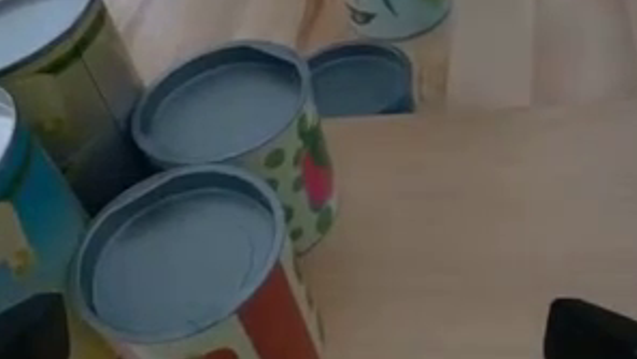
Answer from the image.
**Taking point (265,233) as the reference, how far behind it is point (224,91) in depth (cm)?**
How much farther point (224,91) is than point (265,233) from the camera: 5.5 cm.

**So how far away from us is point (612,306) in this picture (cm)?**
The z-distance from the camera to point (612,306) is 22.2 cm.

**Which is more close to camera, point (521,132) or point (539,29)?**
Between point (521,132) and point (539,29), the lens is nearest to point (521,132).

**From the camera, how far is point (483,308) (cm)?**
In camera coordinates, point (483,308) has a depth of 23.0 cm.

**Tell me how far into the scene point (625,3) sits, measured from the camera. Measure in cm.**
The estimated depth of point (625,3) from the camera is 40.6 cm.

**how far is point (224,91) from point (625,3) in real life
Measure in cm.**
Measured point to point, point (625,3) and point (224,91) are 26.3 cm apart.

